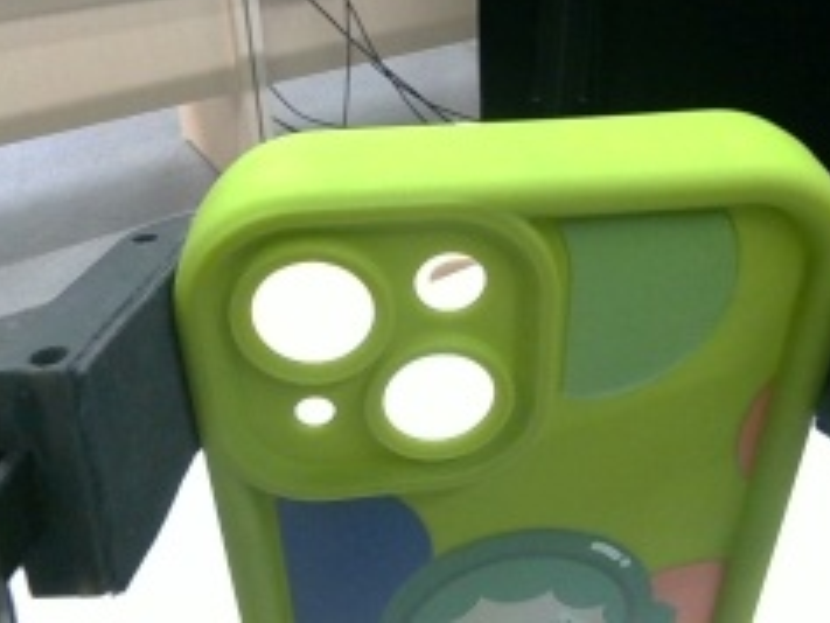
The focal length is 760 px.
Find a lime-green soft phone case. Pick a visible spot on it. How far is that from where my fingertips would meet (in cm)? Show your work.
Where the fingertips would meet: at (510, 254), depth ≈ 11.4 cm
Lime-green soft phone case: at (513, 309), depth ≈ 8.5 cm
Forward = object depth − fingertip depth = 8.5 − 11.4 = -2.9 cm
Right of the fingertips ≈ -0.2 cm
Down from the fingertips ≈ 0.4 cm
Distance = √(forward² + right² + down²) = √((-2.9)² + (-0.2)² + 0.4²) = 2.9 cm
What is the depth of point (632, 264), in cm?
8.4
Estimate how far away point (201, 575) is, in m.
0.307
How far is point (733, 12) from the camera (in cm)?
121.9
